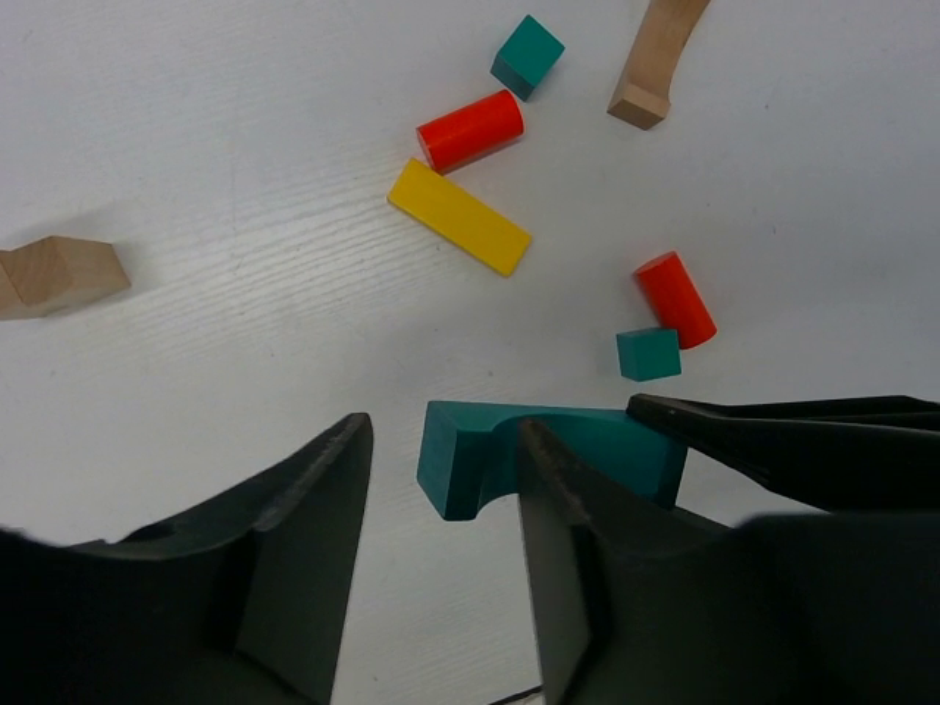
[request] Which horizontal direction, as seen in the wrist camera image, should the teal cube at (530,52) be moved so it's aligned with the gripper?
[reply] left
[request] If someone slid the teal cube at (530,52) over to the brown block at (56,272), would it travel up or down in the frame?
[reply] down
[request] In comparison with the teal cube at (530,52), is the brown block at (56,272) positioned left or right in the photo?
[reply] left
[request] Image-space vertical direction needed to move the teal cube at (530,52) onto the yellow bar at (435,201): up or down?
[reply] down
